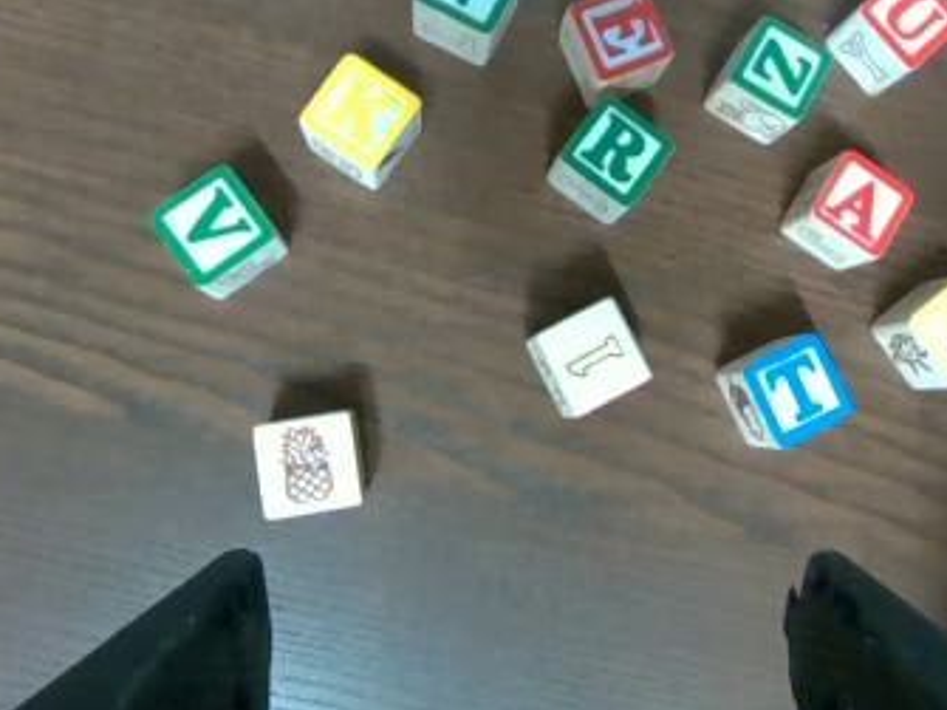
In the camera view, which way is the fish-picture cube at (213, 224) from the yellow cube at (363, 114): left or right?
Left.
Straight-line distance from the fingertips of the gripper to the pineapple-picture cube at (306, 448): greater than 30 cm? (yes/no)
No.
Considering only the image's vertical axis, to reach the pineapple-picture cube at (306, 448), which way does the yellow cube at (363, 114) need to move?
Down.
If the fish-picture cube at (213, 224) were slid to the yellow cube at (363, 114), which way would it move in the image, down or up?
Up.
